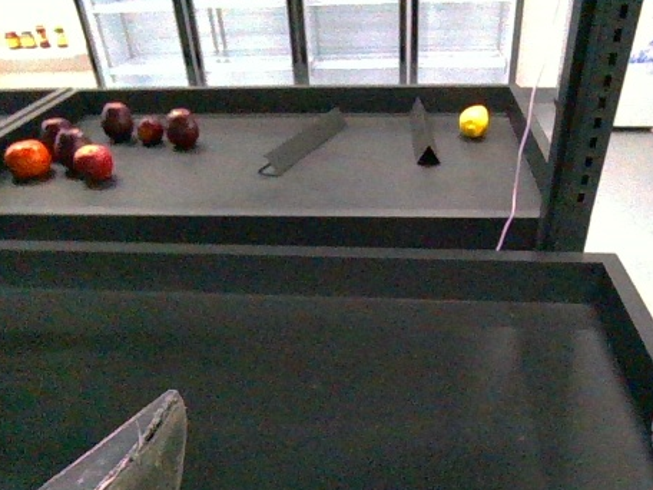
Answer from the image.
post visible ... Yes
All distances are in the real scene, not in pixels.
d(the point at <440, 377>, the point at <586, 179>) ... 32.3 centimetres
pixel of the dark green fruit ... No dark green fruit in view
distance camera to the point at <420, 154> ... 122.6 centimetres
